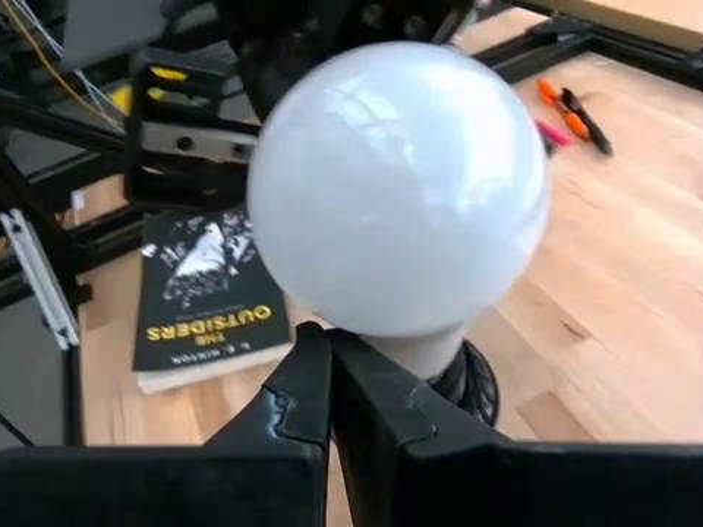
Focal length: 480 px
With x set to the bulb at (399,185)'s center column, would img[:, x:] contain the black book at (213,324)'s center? No
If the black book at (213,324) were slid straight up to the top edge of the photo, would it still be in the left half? Yes
